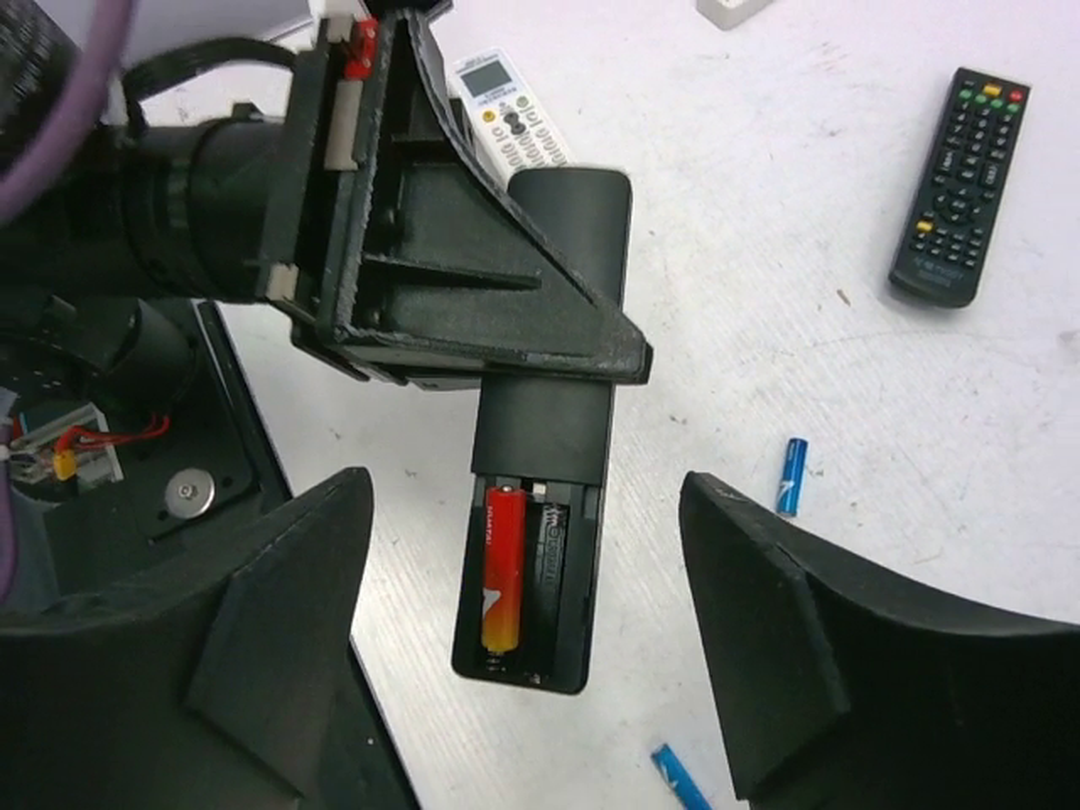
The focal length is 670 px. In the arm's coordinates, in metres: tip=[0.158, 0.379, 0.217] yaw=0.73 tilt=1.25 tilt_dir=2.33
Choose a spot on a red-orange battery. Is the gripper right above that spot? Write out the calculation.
Red-orange battery: at (503, 527)
Where the gripper would land: (535, 517)
Offset right in the image ≈ -0.008 m
Offset up in the image ≈ -0.004 m
Image right, in the arm's axes = (cos(yaw), sin(yaw)) = (cos(0.73), sin(0.73)) = (0.745, 0.667)
Image up, in the arm's axes = (-sin(yaw), cos(yaw)) = (-0.667, 0.745)
Move = offset right × image right + offset up × image up = -0.008 × (0.745, 0.667) + (-0.004) × (-0.667, 0.745) = (-0.003, -0.008) m
Goal = tip + move = (0.158, 0.379) + (-0.003, -0.008) = (0.155, 0.371) m
Length of the move = √((-0.003)² + (-0.008)²) = 0.009 m
Lined up (within 0.02 m)? 0.009 < 0.02, so yes
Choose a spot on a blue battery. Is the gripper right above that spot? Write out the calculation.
Blue battery: at (797, 448)
Where the gripper would land: (535, 517)
Offset right in the image ≈ 0.130 m
Offset up in the image ≈ 0.073 m
Image right, in the arm's axes = (cos(yaw), sin(yaw)) = (cos(0.73), sin(0.73)) = (0.745, 0.667)
Image up, in the arm's axes = (-sin(yaw), cos(yaw)) = (-0.667, 0.745)
Move = offset right × image right + offset up × image up = 0.130 × (0.745, 0.667) + 0.073 × (-0.667, 0.745) = (0.048, 0.141) m
Goal = tip + move = (0.158, 0.379) + (0.048, 0.141) = (0.206, 0.520) m
Length of the move = √(0.048² + 0.141²) = 0.149 m
Lined up (within 0.02 m)? 0.149 ≥ 0.02, so no
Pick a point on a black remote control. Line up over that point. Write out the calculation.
Black remote control: at (939, 260)
Where the gripper would land: (535, 517)
Offset right in the image ≈ 0.221 m
Offset up in the image ≈ 0.178 m
Image right, in the arm's axes = (cos(yaw), sin(yaw)) = (cos(0.73), sin(0.73)) = (0.745, 0.667)
Image up, in the arm's axes = (-sin(yaw), cos(yaw)) = (-0.667, 0.745)
Move = offset right × image right + offset up × image up = 0.221 × (0.745, 0.667) + 0.178 × (-0.667, 0.745) = (0.046, 0.280) m
Goal = tip + move = (0.158, 0.379) + (0.046, 0.280) = (0.204, 0.659) m
Length of the move = √(0.046² + 0.280²) = 0.284 m
Lined up before moving (within 0.02 m)? 0.284 ≥ 0.02, so no
